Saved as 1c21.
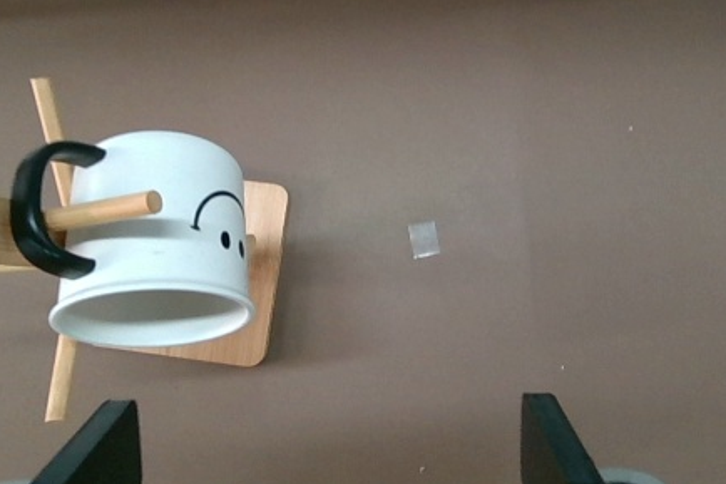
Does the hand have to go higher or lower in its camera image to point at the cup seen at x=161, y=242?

up

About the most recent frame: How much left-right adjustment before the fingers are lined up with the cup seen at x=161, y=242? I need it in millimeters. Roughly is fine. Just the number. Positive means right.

-87

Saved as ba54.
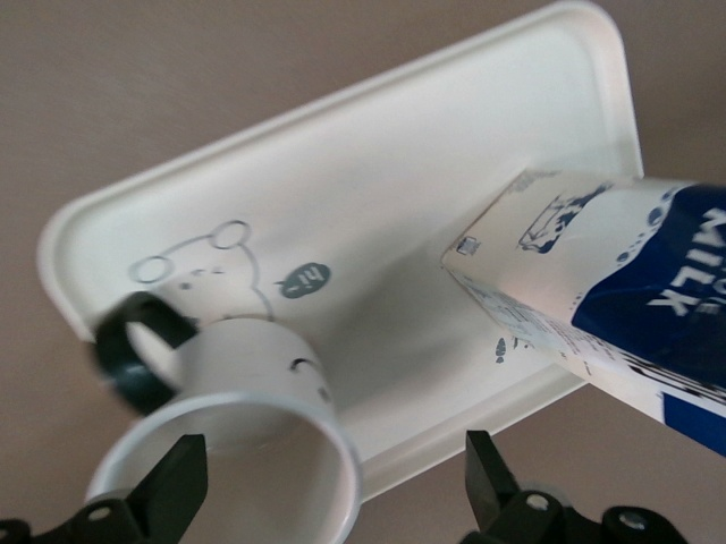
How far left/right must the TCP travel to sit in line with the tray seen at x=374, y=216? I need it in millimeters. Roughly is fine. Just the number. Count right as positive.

+15

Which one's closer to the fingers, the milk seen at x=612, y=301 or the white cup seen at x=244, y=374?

white cup

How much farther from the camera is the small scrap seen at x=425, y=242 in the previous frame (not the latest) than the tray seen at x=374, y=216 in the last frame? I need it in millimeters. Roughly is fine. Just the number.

349

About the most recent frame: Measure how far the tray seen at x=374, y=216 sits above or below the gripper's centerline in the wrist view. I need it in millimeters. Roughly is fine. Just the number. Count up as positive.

+88

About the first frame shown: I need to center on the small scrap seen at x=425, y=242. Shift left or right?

right

